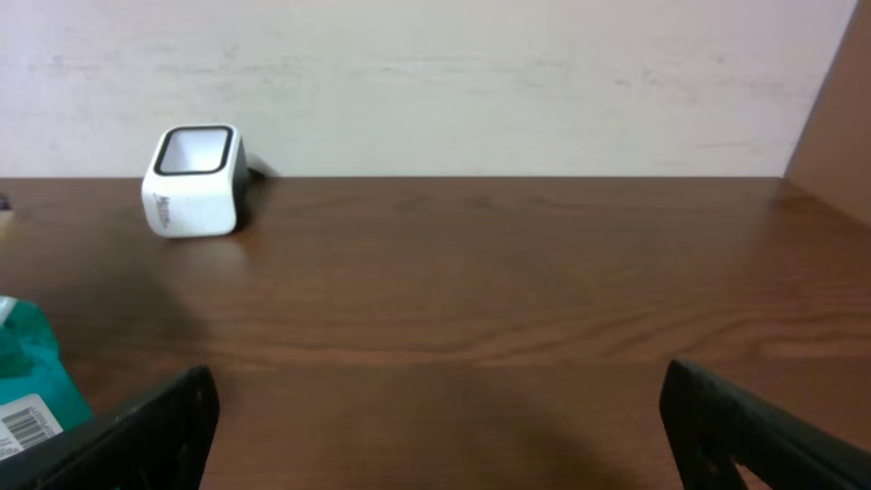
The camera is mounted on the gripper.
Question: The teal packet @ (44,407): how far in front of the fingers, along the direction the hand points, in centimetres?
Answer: 6.6 cm

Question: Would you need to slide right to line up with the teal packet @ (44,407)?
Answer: no

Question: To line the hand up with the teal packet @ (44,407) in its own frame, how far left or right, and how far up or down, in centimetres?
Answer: left by 16.4 cm, down by 6.9 cm

